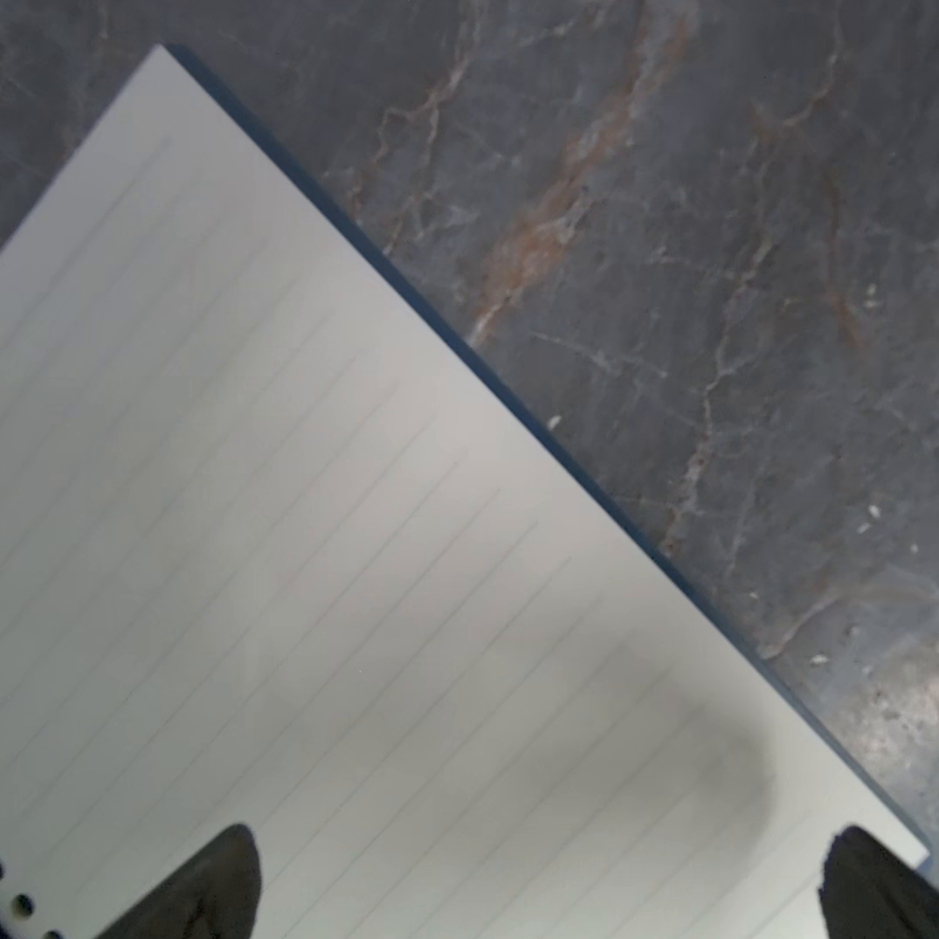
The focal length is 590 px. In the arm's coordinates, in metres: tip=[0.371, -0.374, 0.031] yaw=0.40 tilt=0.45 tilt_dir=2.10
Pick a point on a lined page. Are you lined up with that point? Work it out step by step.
Lined page: at (303, 548)
Where the gripper would land: (553, 783)
Error right in the picture: about -0.050 m
Error up in the picture: about 0.044 m
Picture right, in the arm's axes = (cos(yaw), sin(yaw)) = (cos(0.40), sin(0.40)) = (0.921, 0.389)
Picture up, in the arm's axes = (-sin(yaw), cos(yaw)) = (-0.389, 0.921)
Move = error right * picture right + error up * picture up = -0.050 * (0.921, 0.389) + 0.044 * (-0.389, 0.921) = (-0.063, 0.021) m
New position = tip + move = (0.371, -0.374) + (-0.063, 0.021) = (0.308, -0.353) m
Length of the move = sqrt((-0.063)^2 + 0.021^2) = 0.066 m
Lined up (within 0.02 m)? 0.066 >= 0.02, so no
